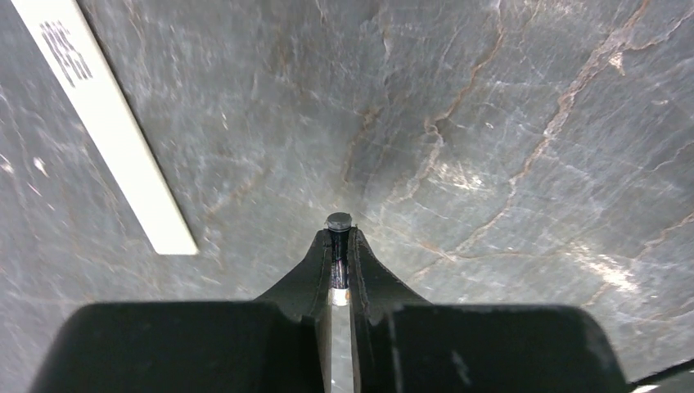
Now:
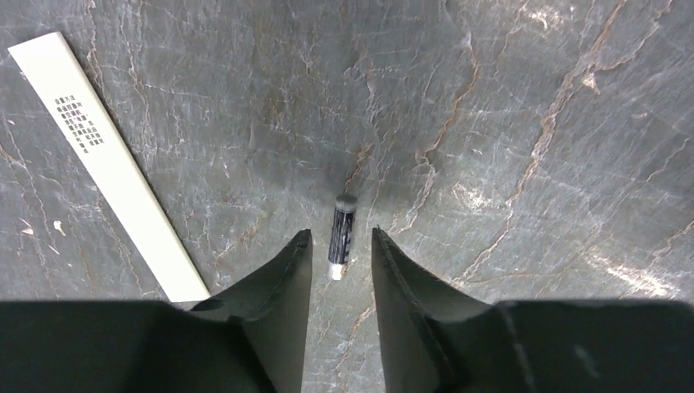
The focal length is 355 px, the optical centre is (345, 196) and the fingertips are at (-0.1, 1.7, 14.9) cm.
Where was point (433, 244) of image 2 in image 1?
[431, 216]
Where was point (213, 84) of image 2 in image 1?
[217, 25]
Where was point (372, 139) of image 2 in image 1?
[382, 101]
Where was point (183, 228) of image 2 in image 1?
[174, 177]
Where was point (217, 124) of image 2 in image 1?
[218, 70]
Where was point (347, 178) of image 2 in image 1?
[351, 140]
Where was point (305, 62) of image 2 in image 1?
[320, 10]
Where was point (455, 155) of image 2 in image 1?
[465, 127]
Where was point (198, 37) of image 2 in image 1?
out of view
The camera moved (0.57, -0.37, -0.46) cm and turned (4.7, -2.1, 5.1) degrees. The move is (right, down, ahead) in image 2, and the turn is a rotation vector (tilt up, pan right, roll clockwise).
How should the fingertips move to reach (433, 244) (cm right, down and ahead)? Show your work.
Same point in image 1: (431, 216)
Lens distortion: small
Without the rotation = (431, 216) rotated by (-4.7, 2.1, -5.1) degrees = (448, 237)
Parallax in x = 448 − 433 = 15 px
Pixels from centre = 448 − 345 = 103 px
Depth = (focal length × move right − pixels from centre × move ahead) ÷ parallax = (355 × 0.57 − 103 × (-0.46)) ÷ 15 = (202.35 − (-47.38)) ÷ 15 = 249.73 ÷ 15 = 16.6 cm
Right of the camera = (x − centre x) × depth ÷ focal length = (433 − 345) × 16.6 ÷ 355 = 4.1 cm
Down from the camera = (y − centre y) × depth ÷ focal length = (244 − 196) × 16.6 ÷ 355 = 2.2 cm
Offset = (right, down, depth) − fingertips = (4.1, 2.2, 16.6) − (-0.1, 1.7, 14.9) = (4.2, 0.5, 1.7) cm
Between the fingers? maybe
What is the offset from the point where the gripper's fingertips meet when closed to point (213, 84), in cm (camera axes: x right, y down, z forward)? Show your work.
Same point in image 1: (217, 25)
Lens distortion: small
Without the rotation = (217, 25) rotated by (-4.7, 2.1, -5.1) degrees = (223, 72)
Parallax in y = 72 − 84 = -12 px
Pixels from centre = 72 − 196 = -124 px
Depth = (focal length × move down − pixels from centre × move ahead) ÷ parallax = (355 × (-0.37) − (-124) × (-0.46)) ÷ (-12) = (-131.35 − 57.04) ÷ (-12) = -188.39 ÷ (-12) = 15.7 cm
Right of the camera = (x − centre x) × depth ÷ focal length = (213 − 345) × 15.7 ÷ 355 = -5.8 cm
Down from the camera = (y − centre y) × depth ÷ focal length = (84 − 196) × 15.7 ÷ 355 = -5.0 cm
Offset = (right, down, depth) − fingertips = (-5.8, -5.0, 15.7) − (-0.1, 1.7, 14.9) = (-5.7, -6.7, 0.8) cm
Between the fingers? no
